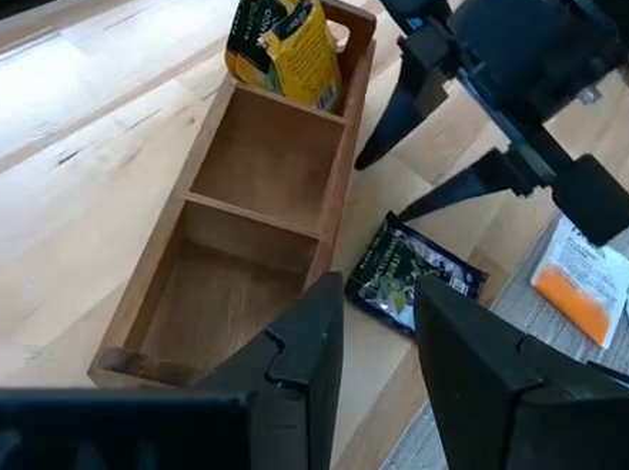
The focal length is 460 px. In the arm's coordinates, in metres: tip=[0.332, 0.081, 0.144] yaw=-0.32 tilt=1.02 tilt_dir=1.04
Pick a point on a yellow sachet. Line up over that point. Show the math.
Yellow sachet: at (281, 46)
Going straight down, the gripper lands at: (276, 426)
Gap right in the picture ≈ -0.028 m
Gap up in the picture ≈ 0.177 m
Picture right, in the arm's axes = (cos(yaw), sin(yaw)) = (cos(-0.32), sin(-0.32)) = (0.949, -0.315)
Picture up, in the arm's axes = (-sin(yaw), cos(yaw)) = (0.315, 0.949)
Move = gap right * picture right + gap up * picture up = -0.028 * (0.949, -0.315) + 0.177 * (0.315, 0.949) = (0.029, 0.177) m
New position = tip + move = (0.332, 0.081) + (0.029, 0.177) = (0.361, 0.258) m
Length of the move = sqrt(0.029^2 + 0.177^2) = 0.179 m
Lined up before the move (within 0.02 m)? 0.179 >= 0.02, so no
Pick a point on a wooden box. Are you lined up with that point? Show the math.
Wooden box: at (250, 228)
Going straight down, the gripper lands at: (276, 426)
Gap right in the picture ≈ -0.028 m
Gap up in the picture ≈ 0.078 m
Picture right, in the arm's axes = (cos(yaw), sin(yaw)) = (cos(-0.32), sin(-0.32)) = (0.949, -0.315)
Picture up, in the arm's axes = (-sin(yaw), cos(yaw)) = (0.315, 0.949)
Move = gap right * picture right + gap up * picture up = -0.028 * (0.949, -0.315) + 0.078 * (0.315, 0.949) = (-0.002, 0.083) m
New position = tip + move = (0.332, 0.081) + (-0.002, 0.083) = (0.330, 0.164) m
Length of the move = sqrt((-0.002)^2 + 0.083^2) = 0.083 m
Lined up (within 0.02 m)? 0.083 >= 0.02, so no
